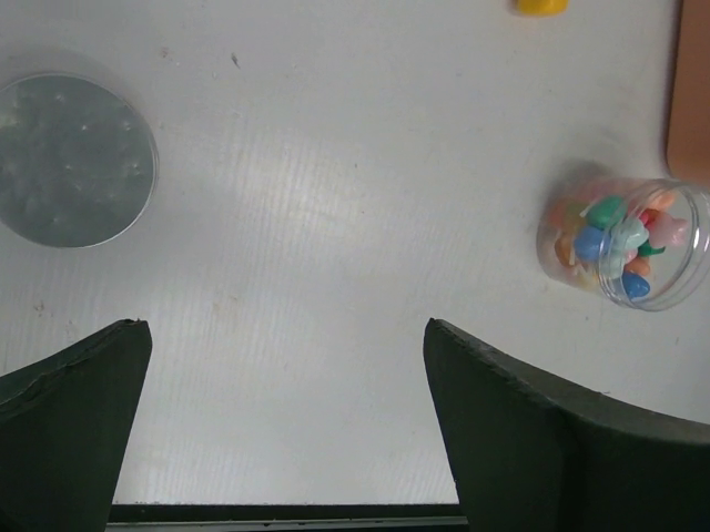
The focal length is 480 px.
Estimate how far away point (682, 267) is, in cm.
31.6
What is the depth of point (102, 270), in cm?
25.9
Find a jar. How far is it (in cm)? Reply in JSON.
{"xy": [629, 229], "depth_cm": 29.3}
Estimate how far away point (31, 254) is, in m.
0.25
